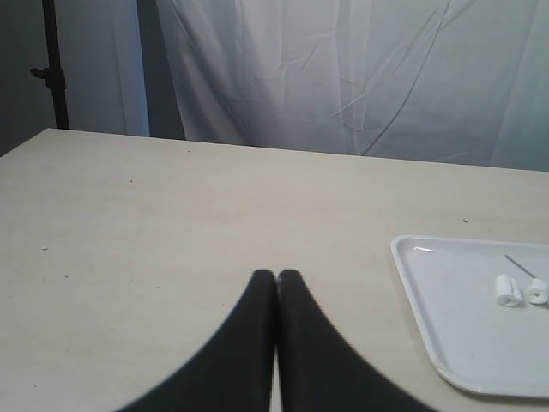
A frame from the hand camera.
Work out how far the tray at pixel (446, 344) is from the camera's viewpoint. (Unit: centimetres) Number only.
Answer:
35.1
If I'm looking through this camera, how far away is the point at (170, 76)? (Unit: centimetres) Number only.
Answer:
94.7
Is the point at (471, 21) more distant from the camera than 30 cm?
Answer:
Yes.
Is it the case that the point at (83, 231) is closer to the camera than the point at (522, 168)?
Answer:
Yes.
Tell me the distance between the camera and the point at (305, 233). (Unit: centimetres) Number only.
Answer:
48.8
